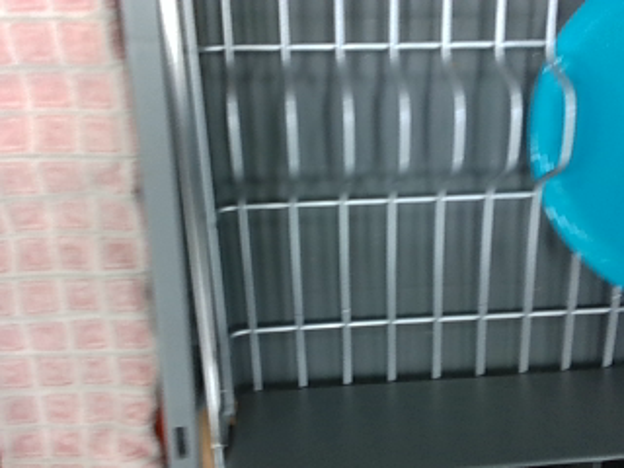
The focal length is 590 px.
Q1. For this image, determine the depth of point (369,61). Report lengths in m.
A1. 0.360

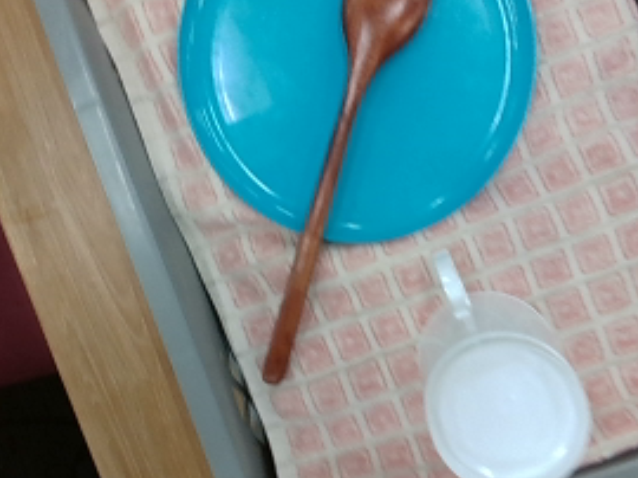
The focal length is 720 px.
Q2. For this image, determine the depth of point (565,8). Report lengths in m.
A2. 0.358

